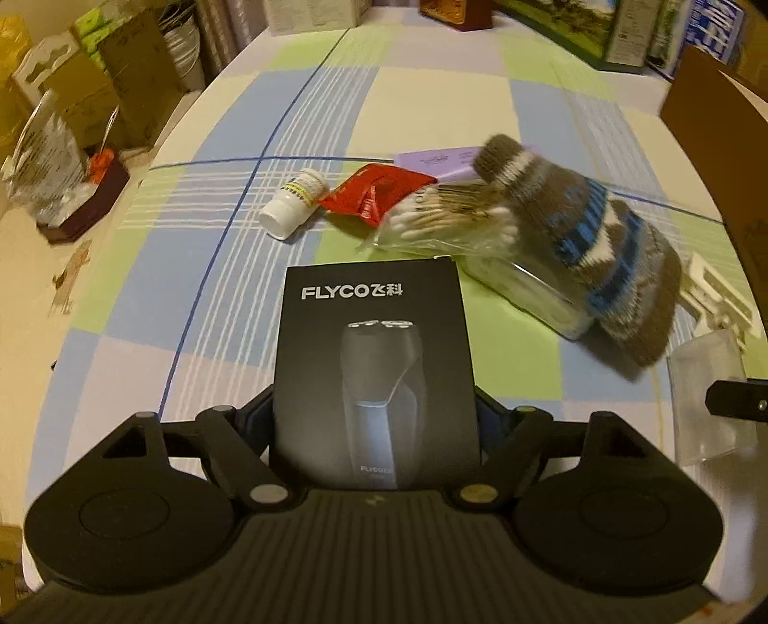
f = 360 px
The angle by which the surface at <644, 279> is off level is 16°.
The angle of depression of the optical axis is 63°.
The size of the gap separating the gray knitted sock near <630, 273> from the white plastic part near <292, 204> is 10.1 centimeters.
